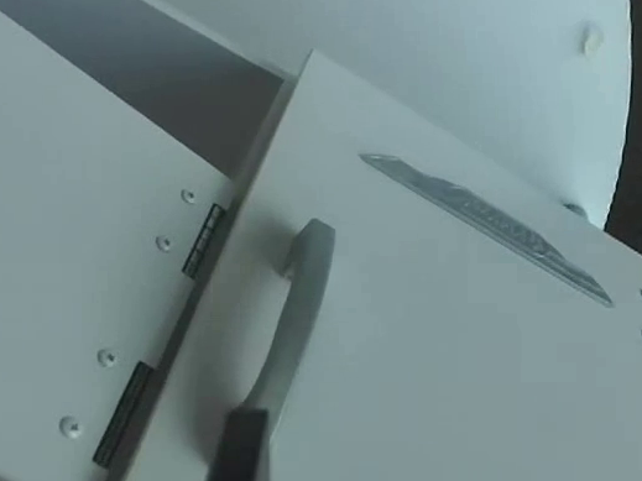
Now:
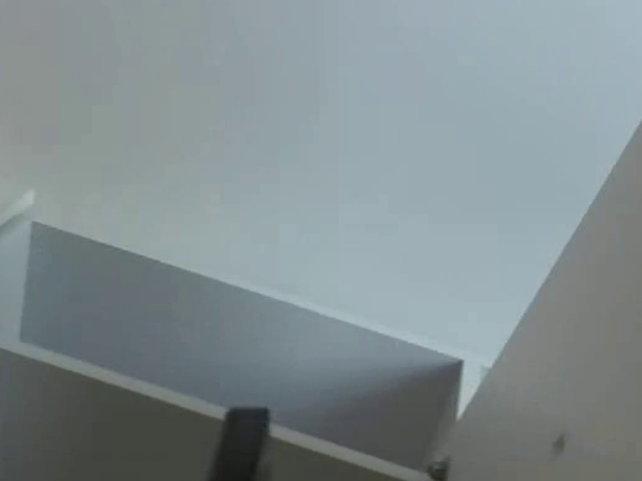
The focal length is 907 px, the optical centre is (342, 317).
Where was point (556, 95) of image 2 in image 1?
out of view
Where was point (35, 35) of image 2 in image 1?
out of view
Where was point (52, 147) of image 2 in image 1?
out of view
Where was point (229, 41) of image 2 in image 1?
out of view
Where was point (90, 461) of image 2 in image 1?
out of view
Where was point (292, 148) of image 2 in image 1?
out of view
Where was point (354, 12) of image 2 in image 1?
out of view
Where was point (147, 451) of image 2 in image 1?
out of view
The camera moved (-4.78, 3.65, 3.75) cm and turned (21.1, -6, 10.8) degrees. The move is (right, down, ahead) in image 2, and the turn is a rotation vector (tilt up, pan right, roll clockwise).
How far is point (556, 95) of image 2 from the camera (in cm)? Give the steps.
Match in image 1: out of view, so can't triangulate
Depth ≈ 47.3 cm
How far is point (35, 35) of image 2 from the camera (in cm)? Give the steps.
Match in image 1: out of view, so can't triangulate
Depth ≈ 50.7 cm
